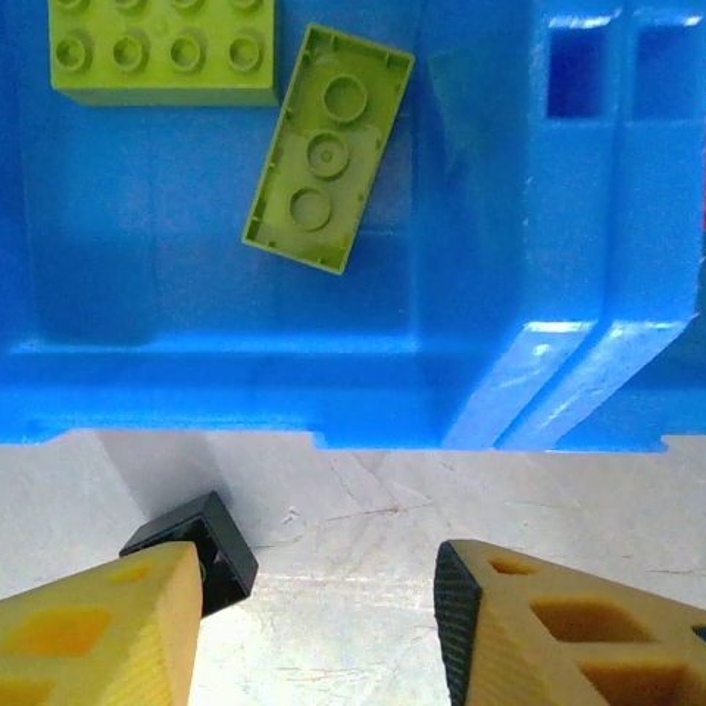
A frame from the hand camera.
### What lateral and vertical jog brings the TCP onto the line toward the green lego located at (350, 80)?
Right: 1 cm, up: 7 cm

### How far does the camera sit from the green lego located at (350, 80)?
16 cm

